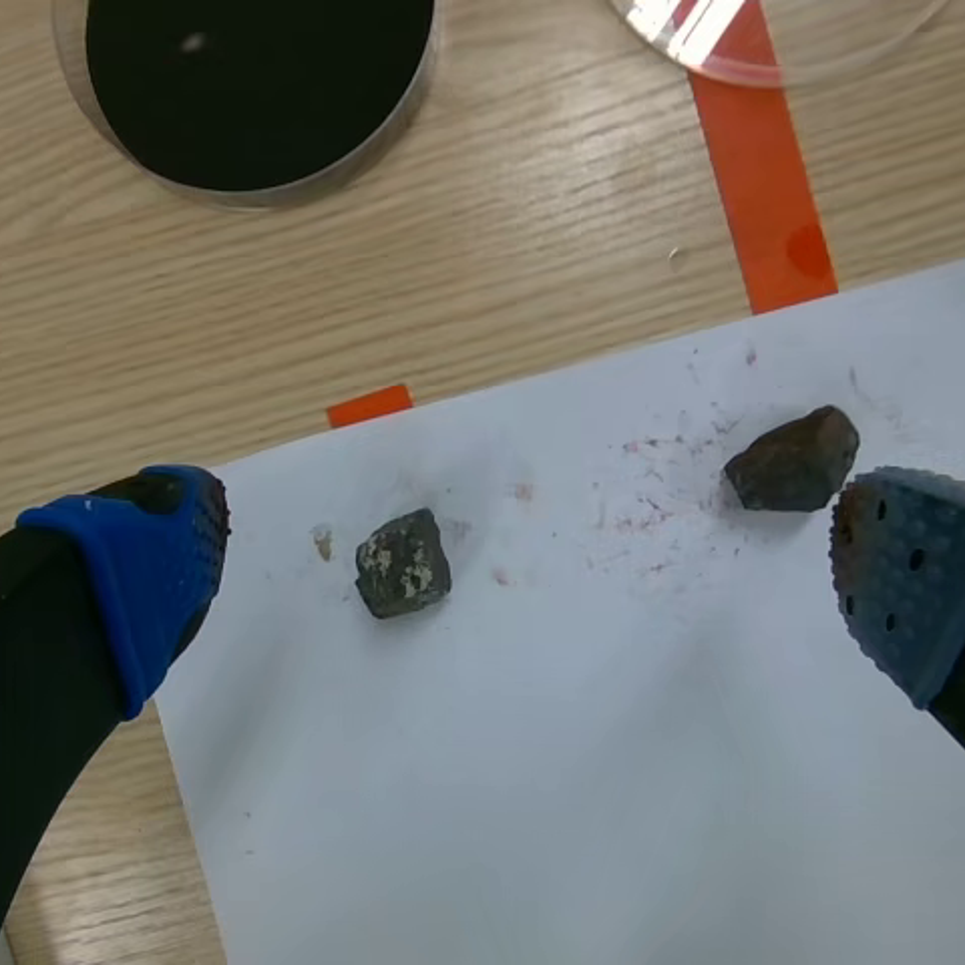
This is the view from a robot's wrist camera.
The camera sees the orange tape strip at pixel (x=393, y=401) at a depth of 7.4 inches.
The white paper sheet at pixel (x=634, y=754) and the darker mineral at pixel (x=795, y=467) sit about 3.0 inches from each other.
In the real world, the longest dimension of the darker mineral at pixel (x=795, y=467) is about 1.1 inches.
